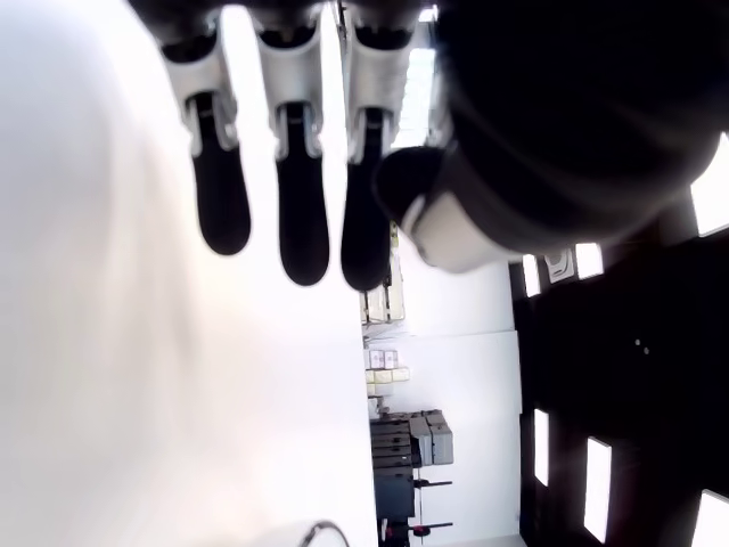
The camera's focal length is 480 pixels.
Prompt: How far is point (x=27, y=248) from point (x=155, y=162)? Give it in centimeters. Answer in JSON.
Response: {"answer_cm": 6}

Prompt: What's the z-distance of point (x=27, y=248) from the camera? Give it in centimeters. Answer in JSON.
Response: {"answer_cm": 7}

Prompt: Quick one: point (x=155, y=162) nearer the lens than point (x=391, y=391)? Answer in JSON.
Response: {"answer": true}

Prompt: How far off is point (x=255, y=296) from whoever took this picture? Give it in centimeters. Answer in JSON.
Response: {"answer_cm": 20}

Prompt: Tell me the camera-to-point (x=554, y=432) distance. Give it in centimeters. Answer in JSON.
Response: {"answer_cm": 364}

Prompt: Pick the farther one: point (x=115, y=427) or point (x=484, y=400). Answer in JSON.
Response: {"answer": "point (x=484, y=400)"}

